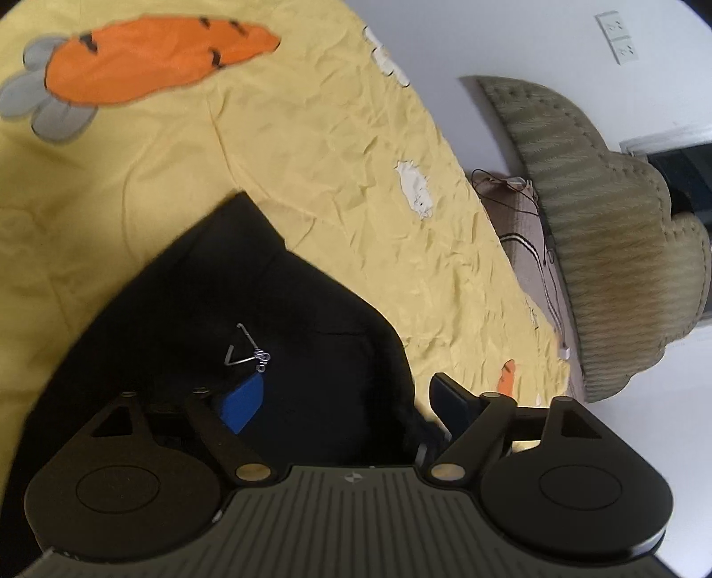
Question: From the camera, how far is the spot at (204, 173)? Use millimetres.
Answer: 171 mm or so.

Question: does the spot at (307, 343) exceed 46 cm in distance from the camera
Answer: No

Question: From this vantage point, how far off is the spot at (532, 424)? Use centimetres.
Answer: That's 8.4 cm.

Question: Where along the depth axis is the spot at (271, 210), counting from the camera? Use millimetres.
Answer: 207 mm or so.

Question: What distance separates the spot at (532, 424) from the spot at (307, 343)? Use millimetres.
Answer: It's about 151 mm.

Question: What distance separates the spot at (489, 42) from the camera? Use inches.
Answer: Around 28.0 in.

